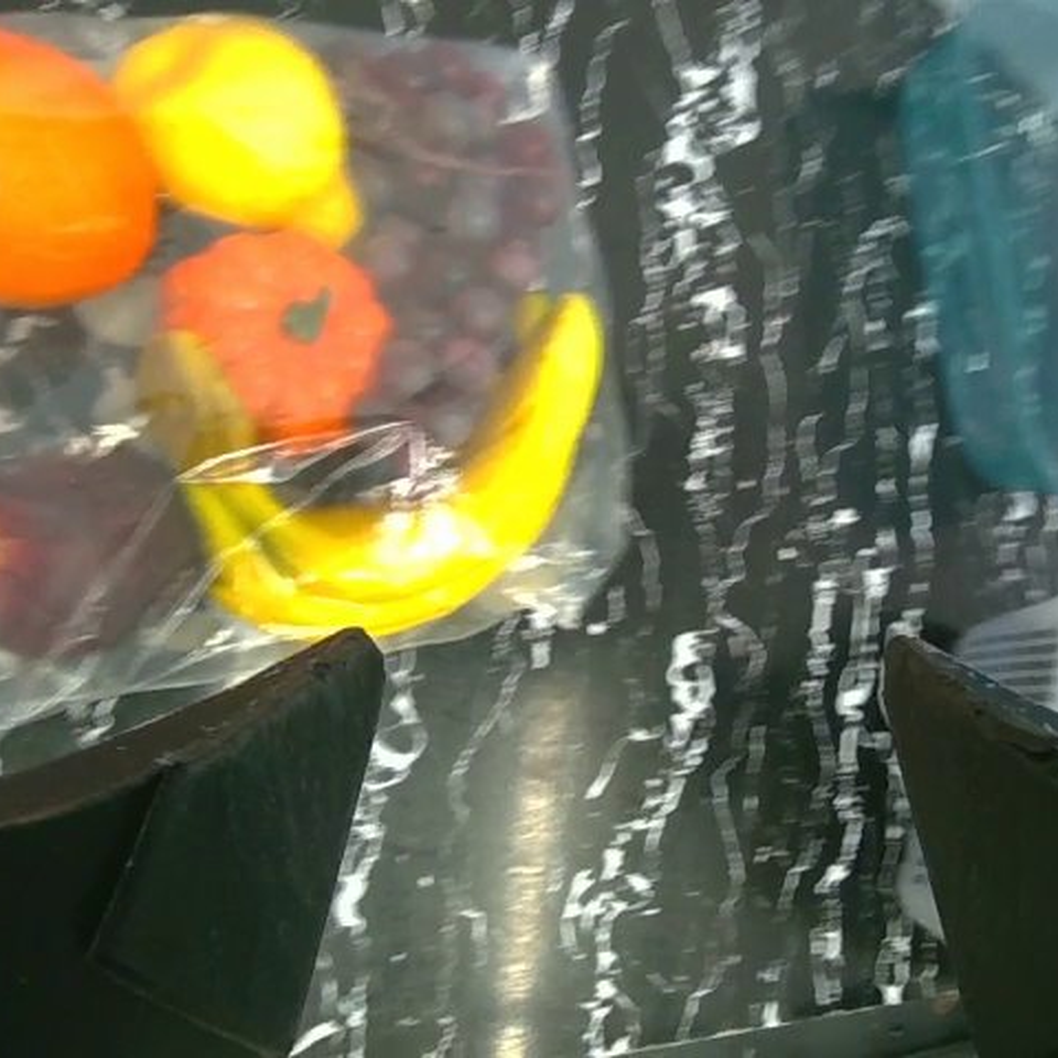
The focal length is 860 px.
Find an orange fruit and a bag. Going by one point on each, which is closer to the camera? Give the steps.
Orange fruit: at (45, 164), depth: about 22.9 cm
Bag: at (281, 386), depth: about 27.5 cm
Comparison: 22.9 < 27.5
Closer: orange fruit
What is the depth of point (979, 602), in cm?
60.4
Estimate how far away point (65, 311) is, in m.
0.276
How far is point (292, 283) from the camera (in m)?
0.285
